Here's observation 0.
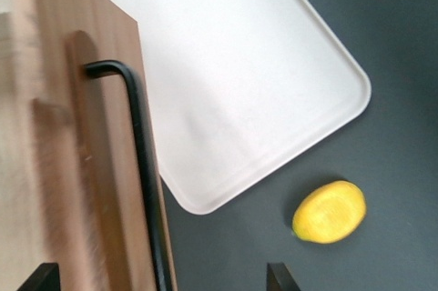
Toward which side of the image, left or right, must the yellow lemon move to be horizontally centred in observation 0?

left

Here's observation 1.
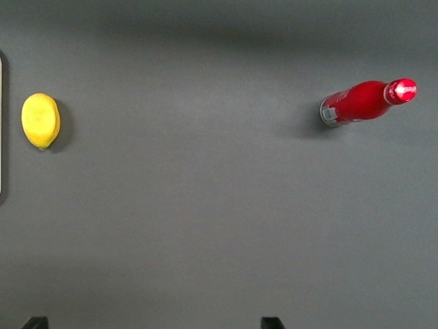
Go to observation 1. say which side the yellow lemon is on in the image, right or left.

left

